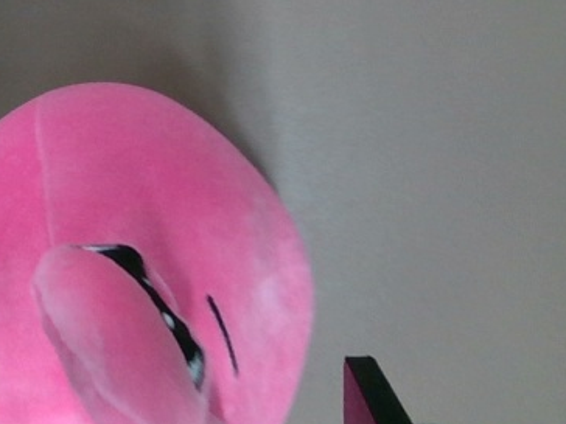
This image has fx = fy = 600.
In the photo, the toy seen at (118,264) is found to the left of the gripper.
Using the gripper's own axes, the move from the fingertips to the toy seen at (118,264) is 1.3 cm left, 2.8 cm up and 0.5 cm forward.
